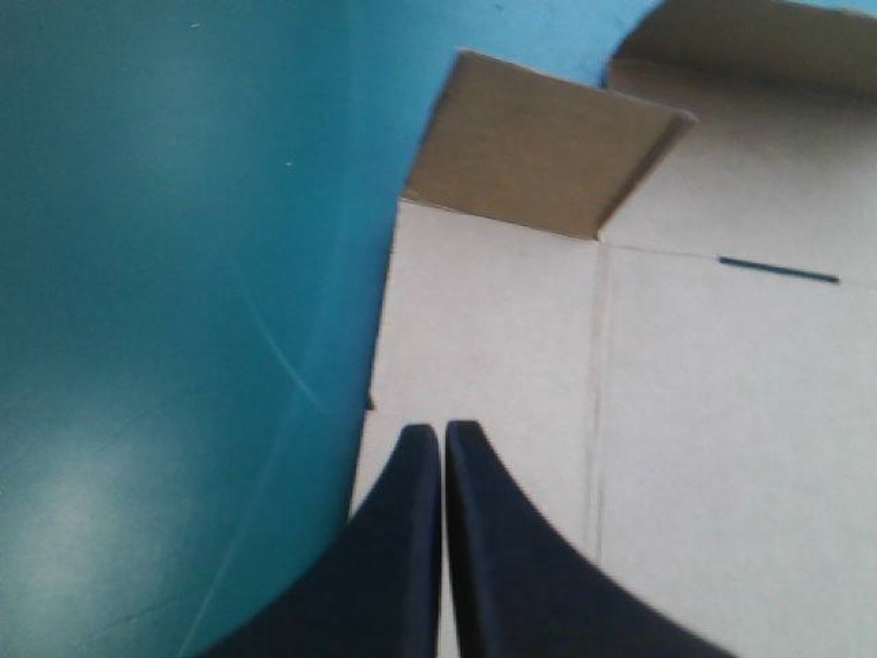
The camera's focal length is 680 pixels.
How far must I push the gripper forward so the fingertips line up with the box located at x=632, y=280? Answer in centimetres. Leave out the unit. 20.5
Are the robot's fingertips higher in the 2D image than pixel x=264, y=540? yes
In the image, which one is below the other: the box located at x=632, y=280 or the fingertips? the fingertips
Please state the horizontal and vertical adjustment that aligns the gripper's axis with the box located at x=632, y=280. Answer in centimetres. right: 9.6, down: 3.7
